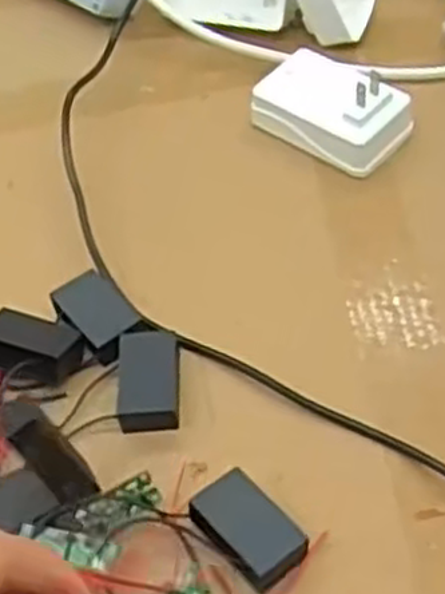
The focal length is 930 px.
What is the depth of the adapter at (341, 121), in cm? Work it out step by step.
Edges: (265, 75), (401, 145)
Actual span ≈ 9.2 cm
Span in pixels = √((401 − 265)² + (145 − 75)²) = 153 px
Distance = focal length × actual span ÷ span in pixels = 930 × 9.2 ÷ 153 = 55.9 cm
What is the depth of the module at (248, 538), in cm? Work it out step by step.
Edges: (206, 485), (288, 572)
Actual span ≈ 5.3 cm
Span in pixels = √((288 − 206)² + (572 − 485)²) = 120 px
Distance = focal length × actual span ÷ span in pixels = 930 × 5.3 ÷ 120 = 41.1 cm
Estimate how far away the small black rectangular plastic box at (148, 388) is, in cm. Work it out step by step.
Edges: (148, 330), (148, 431)
Actual span ≈ 5.0 cm
Span in pixels = 431 − 330 = 101 px
Distance = focal length × actual span ÷ span in pixels = 930 × 5.0 ÷ 101 = 46.0 cm
